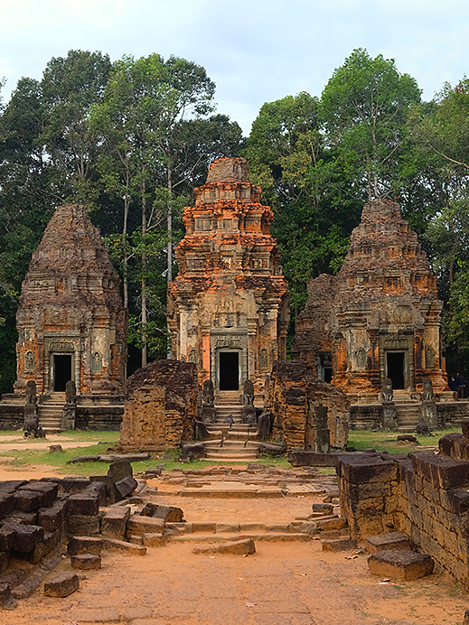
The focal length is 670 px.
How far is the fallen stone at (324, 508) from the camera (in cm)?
911.7
